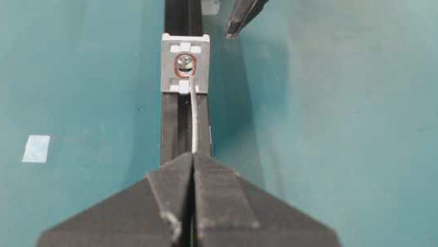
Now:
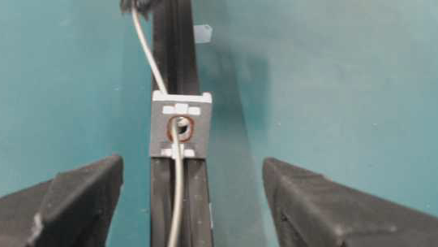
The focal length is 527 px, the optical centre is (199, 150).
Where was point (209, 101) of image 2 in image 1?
[208, 40]
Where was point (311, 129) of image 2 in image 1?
[306, 83]
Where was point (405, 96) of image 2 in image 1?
[392, 55]
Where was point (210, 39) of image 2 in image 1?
[217, 12]
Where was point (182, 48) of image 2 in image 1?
[189, 10]
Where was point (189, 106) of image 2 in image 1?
[191, 45]
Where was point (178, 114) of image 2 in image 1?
[182, 52]
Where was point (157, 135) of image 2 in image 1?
[166, 72]
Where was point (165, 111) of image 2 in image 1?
[172, 50]
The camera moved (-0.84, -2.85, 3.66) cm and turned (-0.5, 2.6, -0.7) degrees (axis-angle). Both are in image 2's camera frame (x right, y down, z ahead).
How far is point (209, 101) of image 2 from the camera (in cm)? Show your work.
Same point in image 1: (208, 40)
Lens distortion: small
Without the rotation = (208, 40) rotated by (0.5, -2.6, 0.7) degrees = (185, 35)
Parallax in y = 35 - 101 = -66 px
Pixels from centre = 35 - 150 = -115 px
Depth = (focal length · move down - pixels from centre · move ahead) / parallax = (527 · (-2.85) - (-115) · 3.66) / (-66) = (-1501.95 - (-420.9)) / (-66) = -1081.05 / (-66) = 16.4 cm
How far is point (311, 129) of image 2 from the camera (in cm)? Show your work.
Same point in image 1: (306, 83)
Lens distortion: small
Without the rotation = (306, 83) rotated by (0.5, -2.6, 0.7) degrees = (282, 80)
Parallax in y = 80 - 129 = -49 px
Pixels from centre = 80 - 150 = -70 px
Depth = (focal length · move down - pixels from centre · move ahead) / parallax = (527 · (-2.85) - (-70) · 3.66) / (-49) = (-1501.95 - (-256.2)) / (-49) = -1245.75 / (-49) = 25.4 cm
